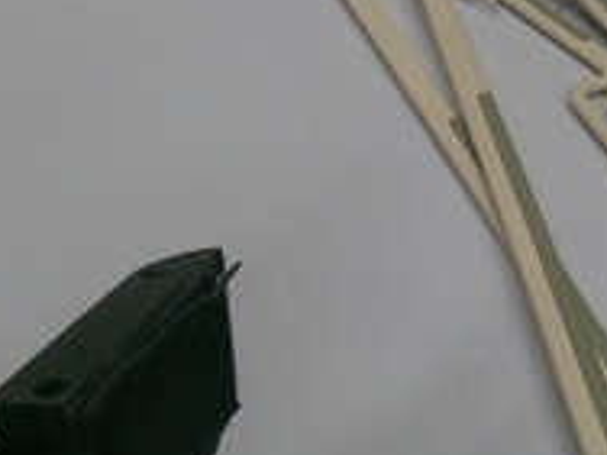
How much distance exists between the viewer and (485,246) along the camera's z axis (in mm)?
215

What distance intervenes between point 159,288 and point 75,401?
0.075 ft

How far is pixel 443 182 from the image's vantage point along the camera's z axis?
23.5 centimetres

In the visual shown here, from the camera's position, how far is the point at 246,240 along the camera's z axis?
0.23 m

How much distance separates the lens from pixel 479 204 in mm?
226

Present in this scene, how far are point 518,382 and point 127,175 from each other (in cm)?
14.7

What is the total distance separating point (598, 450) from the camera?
0.547 ft

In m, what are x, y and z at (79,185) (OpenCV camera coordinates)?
(-0.073, -0.014, 0.251)

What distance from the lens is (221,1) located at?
31.9 centimetres

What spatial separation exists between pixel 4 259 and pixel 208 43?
0.392ft

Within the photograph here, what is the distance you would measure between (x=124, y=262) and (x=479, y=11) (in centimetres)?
18.3

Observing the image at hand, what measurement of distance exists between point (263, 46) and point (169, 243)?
0.10 metres

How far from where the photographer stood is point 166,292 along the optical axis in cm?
8.8

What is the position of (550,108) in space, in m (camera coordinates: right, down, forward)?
(0.093, -0.046, 0.255)

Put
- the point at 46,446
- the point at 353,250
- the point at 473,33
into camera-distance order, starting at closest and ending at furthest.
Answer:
the point at 46,446
the point at 353,250
the point at 473,33

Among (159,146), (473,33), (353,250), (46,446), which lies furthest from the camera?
(473,33)

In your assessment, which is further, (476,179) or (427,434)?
(476,179)

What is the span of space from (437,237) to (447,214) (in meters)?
0.01

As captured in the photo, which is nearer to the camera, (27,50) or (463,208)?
(463,208)

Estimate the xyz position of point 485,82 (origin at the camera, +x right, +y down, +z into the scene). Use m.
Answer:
(0.071, -0.057, 0.268)

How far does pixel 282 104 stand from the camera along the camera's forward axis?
270 mm

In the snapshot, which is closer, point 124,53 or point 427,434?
point 427,434

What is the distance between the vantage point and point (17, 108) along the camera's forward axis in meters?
0.28
